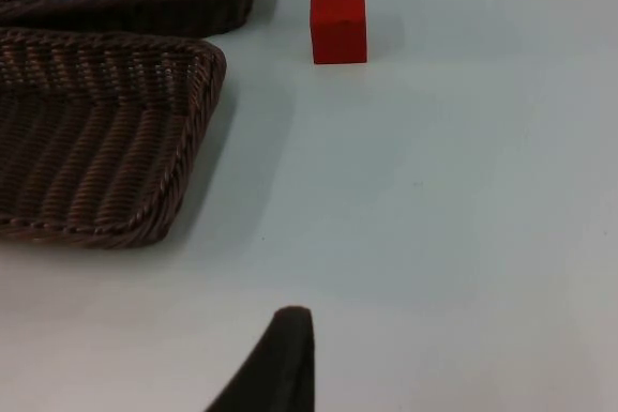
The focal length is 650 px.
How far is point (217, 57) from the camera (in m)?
0.504
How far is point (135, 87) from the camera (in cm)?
54.3
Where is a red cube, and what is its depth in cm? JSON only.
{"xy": [337, 25], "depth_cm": 55.7}
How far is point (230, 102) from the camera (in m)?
0.568
